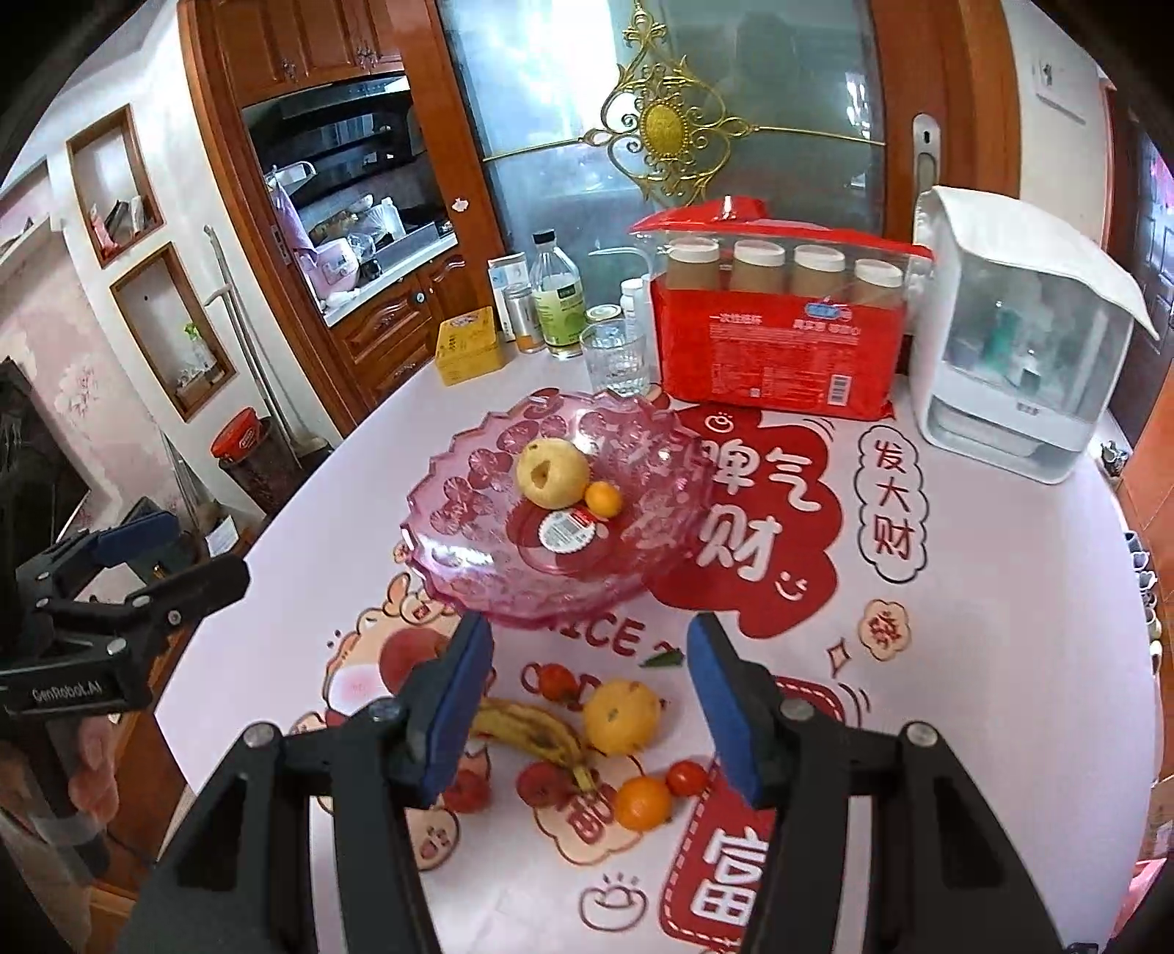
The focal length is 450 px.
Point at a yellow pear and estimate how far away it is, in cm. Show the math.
Position in the image: (552, 474)
Opposite edges: (515, 474), (591, 474)
Apparent span = 591 - 515 = 76 px
True span ≈ 7.3 cm
Distance from the camera = focal length · true span / apparent span = 450 · 7.3 / 76 = 43.2 cm
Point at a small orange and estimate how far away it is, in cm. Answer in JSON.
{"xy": [604, 500], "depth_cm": 41.8}
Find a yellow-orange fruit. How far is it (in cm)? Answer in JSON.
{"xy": [622, 716], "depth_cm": 26.1}
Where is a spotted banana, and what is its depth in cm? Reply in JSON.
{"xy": [533, 731], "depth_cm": 28.1}
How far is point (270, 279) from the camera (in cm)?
91.9
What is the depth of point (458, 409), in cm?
62.8
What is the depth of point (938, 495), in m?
0.37
